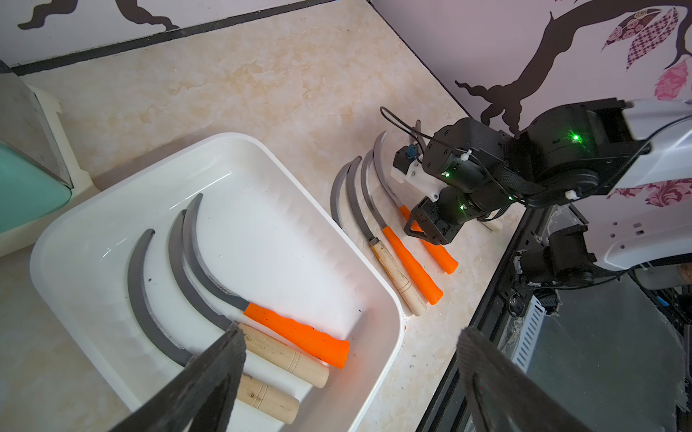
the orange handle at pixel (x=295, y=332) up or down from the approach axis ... down
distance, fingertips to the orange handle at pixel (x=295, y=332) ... 0.253 m
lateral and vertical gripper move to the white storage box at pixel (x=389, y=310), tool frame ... right: 0.056 m, down: 0.180 m
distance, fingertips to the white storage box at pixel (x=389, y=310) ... 0.256 m
